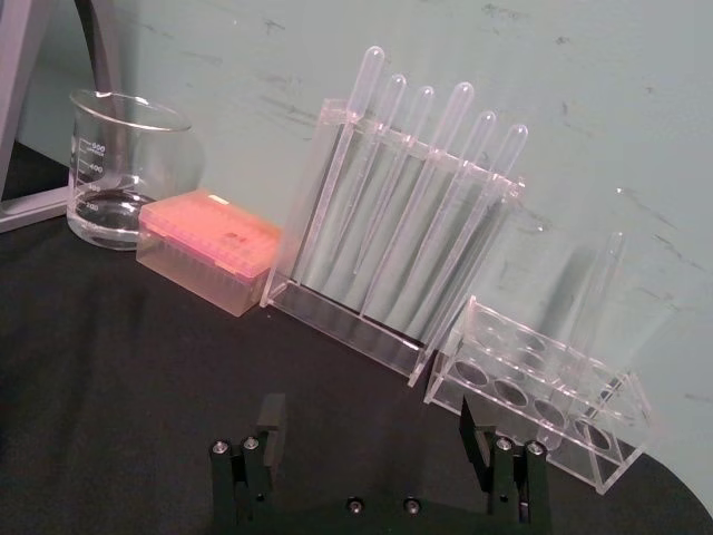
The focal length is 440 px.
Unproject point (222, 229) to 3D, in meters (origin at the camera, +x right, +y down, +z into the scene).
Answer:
(-0.114, -0.034, 0.382)

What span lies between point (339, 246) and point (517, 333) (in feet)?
0.59

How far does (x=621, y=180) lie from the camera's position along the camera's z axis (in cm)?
33.2

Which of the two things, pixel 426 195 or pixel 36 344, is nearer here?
pixel 36 344

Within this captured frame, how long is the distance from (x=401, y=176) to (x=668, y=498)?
34.6cm

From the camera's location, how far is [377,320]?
43.4 cm

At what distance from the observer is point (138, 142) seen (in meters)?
0.35

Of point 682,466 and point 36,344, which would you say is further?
point 682,466

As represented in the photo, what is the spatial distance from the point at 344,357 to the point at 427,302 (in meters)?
0.10

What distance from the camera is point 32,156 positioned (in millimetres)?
480

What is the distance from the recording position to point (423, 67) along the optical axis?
0.35 metres

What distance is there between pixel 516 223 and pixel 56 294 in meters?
0.36

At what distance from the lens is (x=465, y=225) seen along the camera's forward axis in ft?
1.22

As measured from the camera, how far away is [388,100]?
1.178 feet

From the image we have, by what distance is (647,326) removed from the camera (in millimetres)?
365

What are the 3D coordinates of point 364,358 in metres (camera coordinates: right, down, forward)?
(0.010, 0.078, 0.380)

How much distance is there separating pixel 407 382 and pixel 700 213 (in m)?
0.26

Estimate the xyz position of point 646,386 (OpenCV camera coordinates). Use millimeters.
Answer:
(258, 104, 383)

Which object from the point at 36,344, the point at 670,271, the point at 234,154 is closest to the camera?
the point at 36,344

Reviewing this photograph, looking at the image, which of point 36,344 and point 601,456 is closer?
point 36,344

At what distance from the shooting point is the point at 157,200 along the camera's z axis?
39.0 cm

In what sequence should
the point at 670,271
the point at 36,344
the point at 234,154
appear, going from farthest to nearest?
1. the point at 234,154
2. the point at 670,271
3. the point at 36,344

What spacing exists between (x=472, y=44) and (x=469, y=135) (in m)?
0.07
